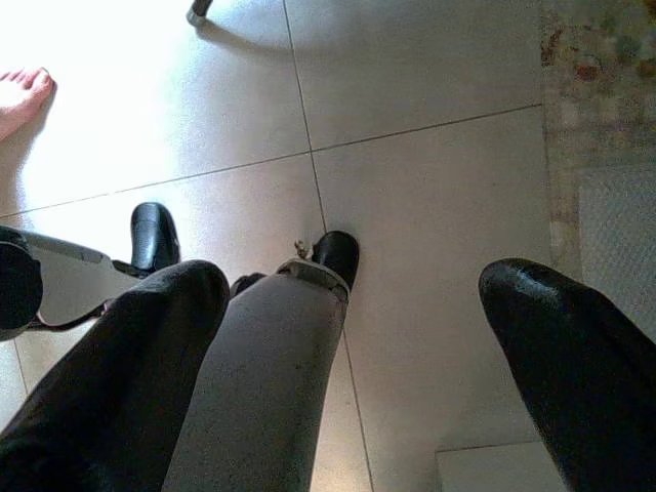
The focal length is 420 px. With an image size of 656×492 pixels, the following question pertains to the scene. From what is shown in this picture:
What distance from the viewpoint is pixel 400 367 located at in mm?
629

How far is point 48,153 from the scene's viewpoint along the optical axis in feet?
2.137

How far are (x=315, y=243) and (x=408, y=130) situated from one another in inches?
8.30

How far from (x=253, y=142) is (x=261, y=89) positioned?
77 mm

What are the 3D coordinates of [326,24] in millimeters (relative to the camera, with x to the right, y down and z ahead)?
(2, -304, 583)

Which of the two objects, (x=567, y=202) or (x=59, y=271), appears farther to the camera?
(x=567, y=202)

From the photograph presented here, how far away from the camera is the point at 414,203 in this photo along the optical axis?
0.600m

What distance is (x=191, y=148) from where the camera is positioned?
624 millimetres

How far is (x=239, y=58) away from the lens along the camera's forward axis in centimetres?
60.2

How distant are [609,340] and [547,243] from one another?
589 mm

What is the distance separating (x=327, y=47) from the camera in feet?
1.924

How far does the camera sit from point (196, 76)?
61.3cm

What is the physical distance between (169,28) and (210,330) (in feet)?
2.114

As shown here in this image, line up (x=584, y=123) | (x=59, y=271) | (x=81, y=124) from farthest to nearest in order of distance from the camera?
(x=81, y=124)
(x=584, y=123)
(x=59, y=271)

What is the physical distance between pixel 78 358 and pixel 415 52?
23.93 inches

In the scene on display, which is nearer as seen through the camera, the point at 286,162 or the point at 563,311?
the point at 563,311

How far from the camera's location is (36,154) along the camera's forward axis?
653 millimetres

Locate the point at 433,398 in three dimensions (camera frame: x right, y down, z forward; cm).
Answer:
(16.5, 24.0, 62.9)

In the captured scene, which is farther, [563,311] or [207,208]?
[207,208]

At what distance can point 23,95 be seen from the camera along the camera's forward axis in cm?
62.9

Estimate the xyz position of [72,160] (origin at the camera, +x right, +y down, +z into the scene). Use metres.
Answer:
(-0.394, -0.125, 0.648)

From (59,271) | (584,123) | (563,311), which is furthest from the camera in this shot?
(584,123)

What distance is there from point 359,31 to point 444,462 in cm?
65.1
